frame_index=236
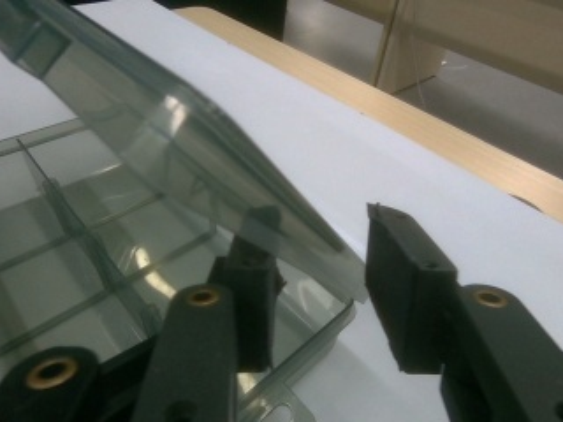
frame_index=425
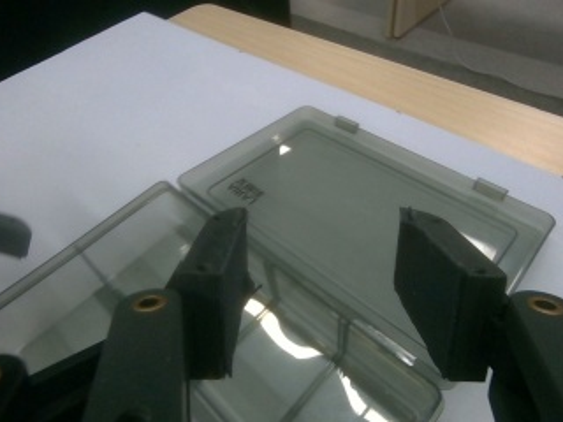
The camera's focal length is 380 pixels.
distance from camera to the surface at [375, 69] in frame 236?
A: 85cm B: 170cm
B
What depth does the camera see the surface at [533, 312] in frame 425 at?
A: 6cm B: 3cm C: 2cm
A
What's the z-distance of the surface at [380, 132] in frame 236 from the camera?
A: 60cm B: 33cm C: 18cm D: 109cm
B
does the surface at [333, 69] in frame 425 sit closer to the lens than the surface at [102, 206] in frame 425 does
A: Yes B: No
B
